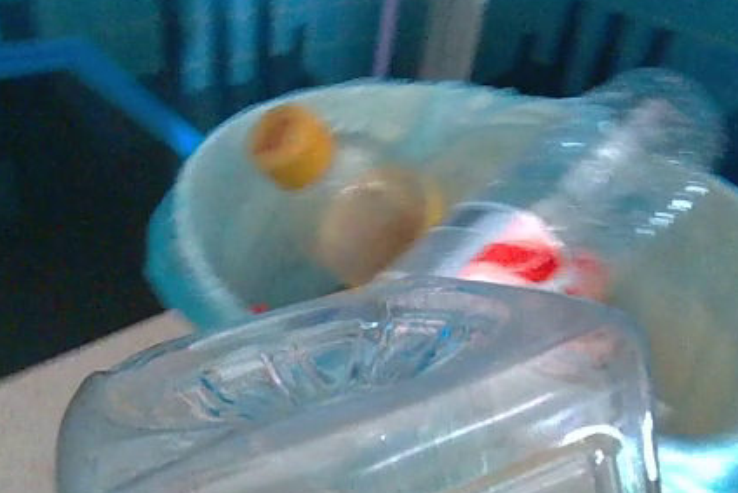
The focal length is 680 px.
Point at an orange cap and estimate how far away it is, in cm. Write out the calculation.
Position in the image: (293, 145)
Endpoints: (258, 120), (325, 173)
Apparent span = √((325 - 258)² + (173 - 120)²) = 85 px
True span ≈ 3.3 cm
Distance = focal length × true span / apparent span = 680 × 3.3 / 85 = 26.4 cm
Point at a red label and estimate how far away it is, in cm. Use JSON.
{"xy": [526, 263], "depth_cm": 25.0}
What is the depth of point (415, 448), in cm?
5.7
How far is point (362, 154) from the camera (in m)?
0.303
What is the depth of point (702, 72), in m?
0.570
